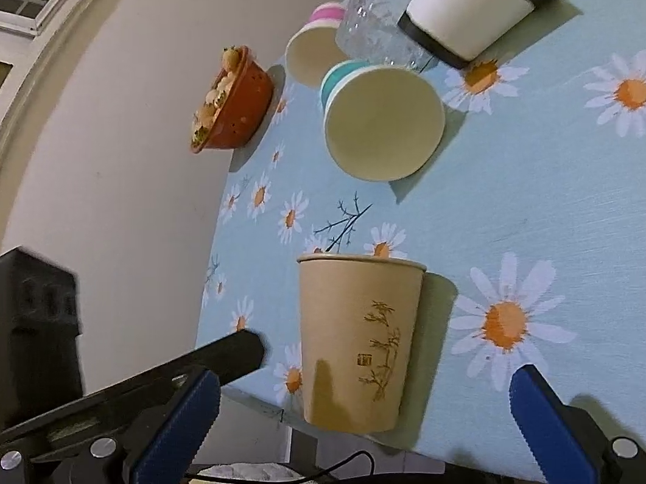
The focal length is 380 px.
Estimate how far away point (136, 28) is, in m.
0.682
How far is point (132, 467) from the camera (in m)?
0.062
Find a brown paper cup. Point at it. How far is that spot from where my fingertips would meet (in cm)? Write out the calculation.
Where the fingertips would meet: at (365, 373), depth: about 12.9 cm
Brown paper cup: at (358, 302), depth: about 17.7 cm
Forward = object depth - fingertip depth = 17.7 - 12.9 = 4.8 cm
Right of the fingertips: about -0.3 cm
Down from the fingertips: about -2.1 cm
Distance = sqrt(forward^2 + right^2 + down^2) = sqrt(4.8^2 + (-0.3)^2 + (-2.1)^2) = 5.2 cm
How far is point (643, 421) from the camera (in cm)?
10.6
